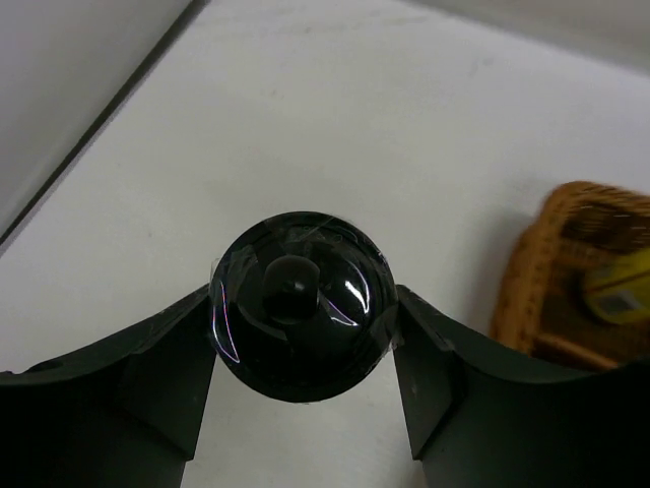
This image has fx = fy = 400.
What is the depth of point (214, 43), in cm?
41.3
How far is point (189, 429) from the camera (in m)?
0.112
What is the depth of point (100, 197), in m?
0.346
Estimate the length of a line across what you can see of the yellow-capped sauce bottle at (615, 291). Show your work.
Physical size ~ 4.6 cm
Edges: (615, 258), (615, 323)
Size in pixels = 323 - 258 = 65 px
